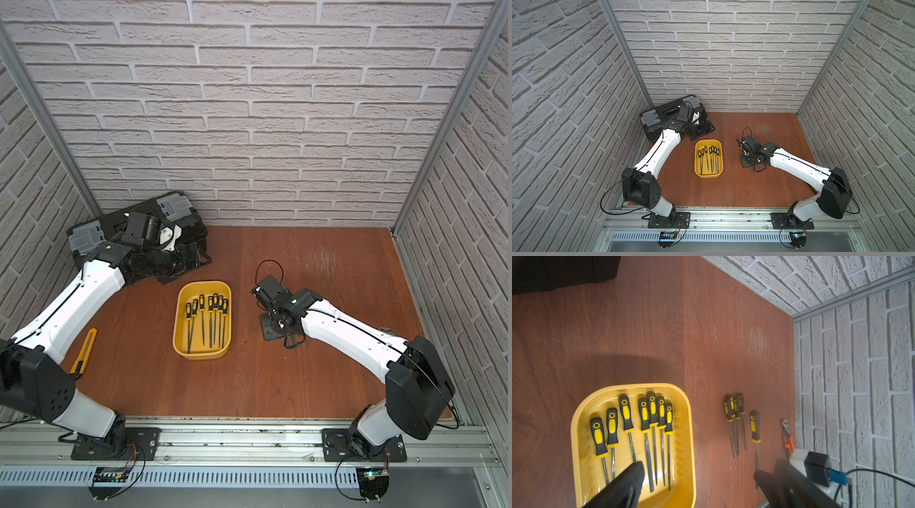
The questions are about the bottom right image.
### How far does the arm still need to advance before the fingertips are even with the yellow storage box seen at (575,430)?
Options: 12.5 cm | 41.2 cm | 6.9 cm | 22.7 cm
6.9 cm

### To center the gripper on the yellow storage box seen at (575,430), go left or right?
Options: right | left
left

